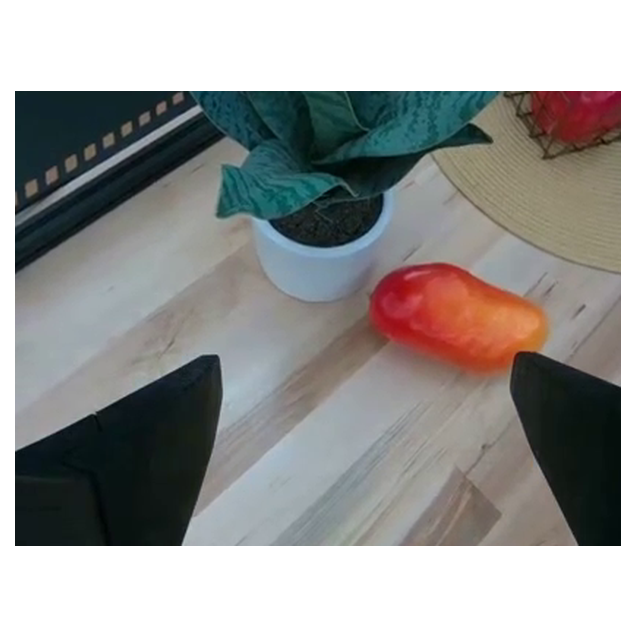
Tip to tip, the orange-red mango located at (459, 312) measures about 4.4in.
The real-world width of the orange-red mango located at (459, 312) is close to 2.3in.
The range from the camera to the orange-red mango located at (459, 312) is 11.7in.
